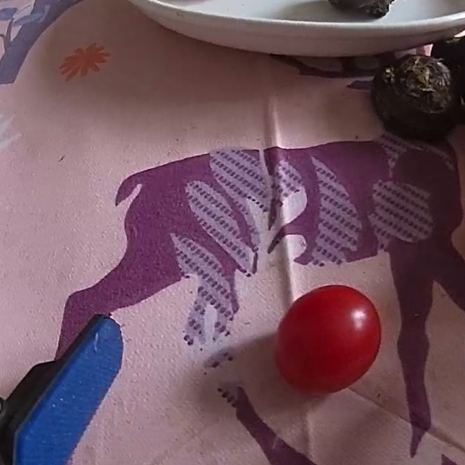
Locate a red tomato and estimate the distance from the camera (centimetres). Answer: 328,339, 10.3 centimeters
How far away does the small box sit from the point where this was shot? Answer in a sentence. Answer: This image doesn't seem to have a small box in it.
